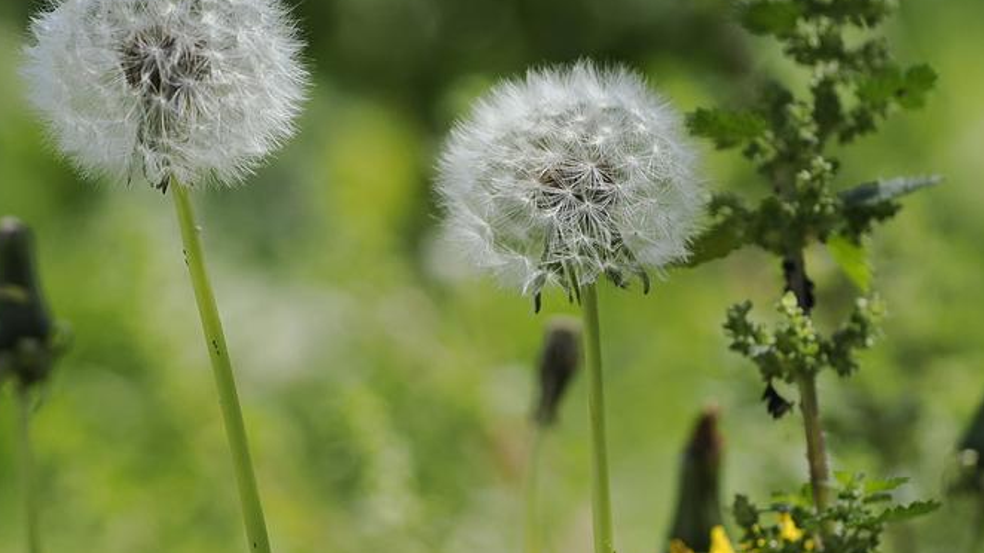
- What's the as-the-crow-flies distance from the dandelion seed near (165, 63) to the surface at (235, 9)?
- 1.7 cm.
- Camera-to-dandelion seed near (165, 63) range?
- 45.3 cm.
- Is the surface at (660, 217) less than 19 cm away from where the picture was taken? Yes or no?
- No.
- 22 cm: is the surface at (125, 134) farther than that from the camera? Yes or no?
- Yes.
